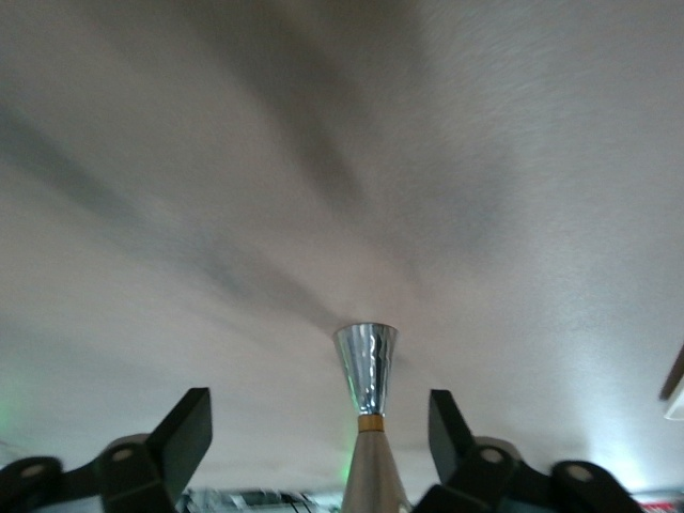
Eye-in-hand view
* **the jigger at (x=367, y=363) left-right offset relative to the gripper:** Right 0.023 m
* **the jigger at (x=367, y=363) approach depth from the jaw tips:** 0.073 m
